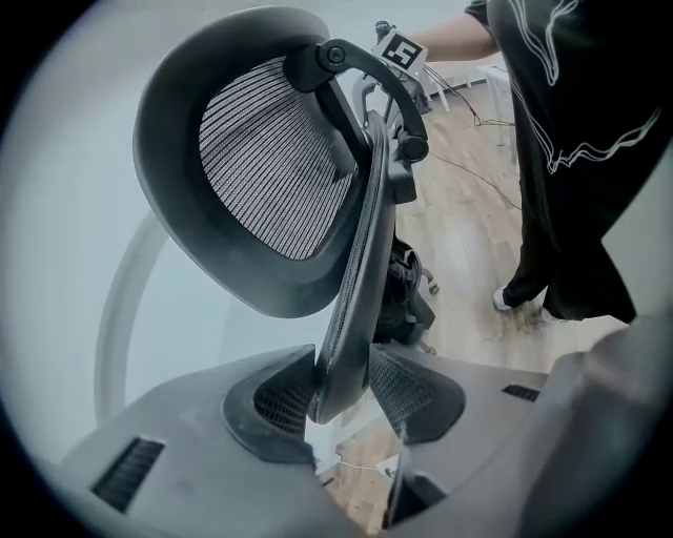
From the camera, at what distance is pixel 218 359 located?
79.0cm

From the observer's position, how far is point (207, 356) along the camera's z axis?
0.748 metres

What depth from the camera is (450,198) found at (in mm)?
1043

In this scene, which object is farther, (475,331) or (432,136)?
(432,136)

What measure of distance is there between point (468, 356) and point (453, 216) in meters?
0.925

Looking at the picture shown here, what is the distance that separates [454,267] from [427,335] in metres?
0.459

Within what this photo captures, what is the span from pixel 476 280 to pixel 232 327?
60.67 inches

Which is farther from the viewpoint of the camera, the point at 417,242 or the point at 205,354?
the point at 417,242

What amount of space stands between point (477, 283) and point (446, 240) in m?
0.362

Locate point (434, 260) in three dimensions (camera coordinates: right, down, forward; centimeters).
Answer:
(65.3, -5.1, 97.4)

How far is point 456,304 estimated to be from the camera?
78.9cm

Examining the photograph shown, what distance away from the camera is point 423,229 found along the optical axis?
3.645ft

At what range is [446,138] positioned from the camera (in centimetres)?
127.6

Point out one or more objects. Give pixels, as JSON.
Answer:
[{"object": "backrest", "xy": [351, 314]}]

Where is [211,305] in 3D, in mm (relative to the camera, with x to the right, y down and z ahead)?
(-793, 238, 833)

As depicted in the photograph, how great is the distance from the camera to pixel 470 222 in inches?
34.87

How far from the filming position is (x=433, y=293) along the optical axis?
903mm
